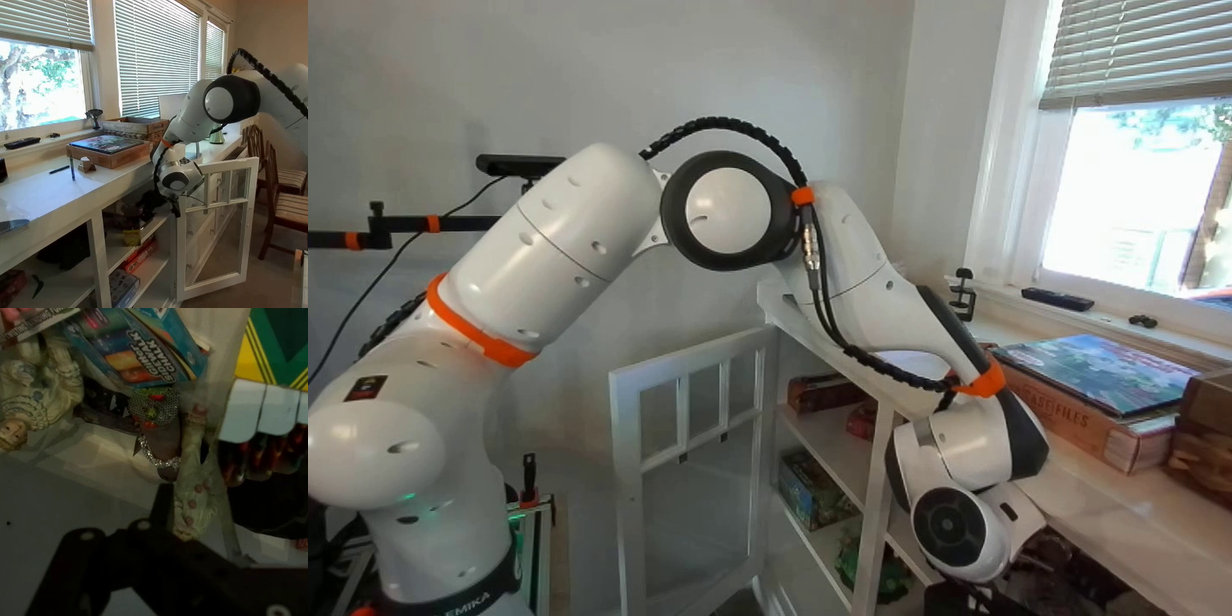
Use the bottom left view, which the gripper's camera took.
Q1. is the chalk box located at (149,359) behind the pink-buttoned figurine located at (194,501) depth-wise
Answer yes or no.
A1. no

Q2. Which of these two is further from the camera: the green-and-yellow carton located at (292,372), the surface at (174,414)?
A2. surface at (174,414)

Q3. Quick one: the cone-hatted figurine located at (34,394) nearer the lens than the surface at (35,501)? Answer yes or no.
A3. yes

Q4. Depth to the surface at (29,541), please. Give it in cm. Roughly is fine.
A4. 47

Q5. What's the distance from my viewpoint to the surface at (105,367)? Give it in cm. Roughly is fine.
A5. 29

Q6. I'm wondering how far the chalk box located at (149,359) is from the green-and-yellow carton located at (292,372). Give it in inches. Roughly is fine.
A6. 5

